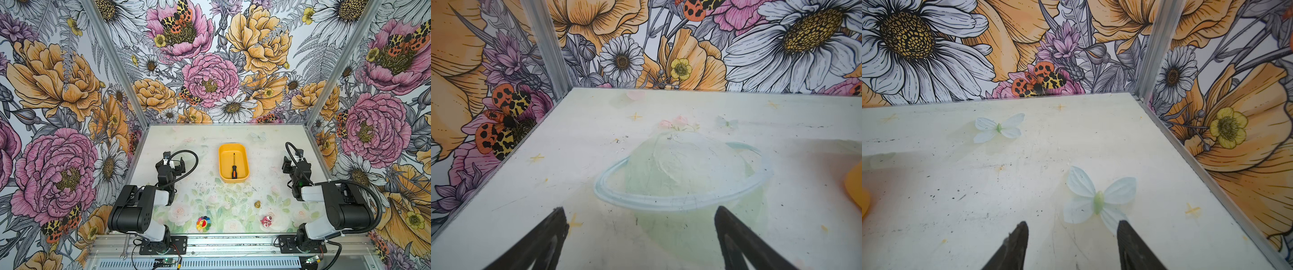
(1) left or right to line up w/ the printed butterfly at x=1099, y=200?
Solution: Right.
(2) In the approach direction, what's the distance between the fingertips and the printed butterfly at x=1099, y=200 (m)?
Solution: 0.085 m.
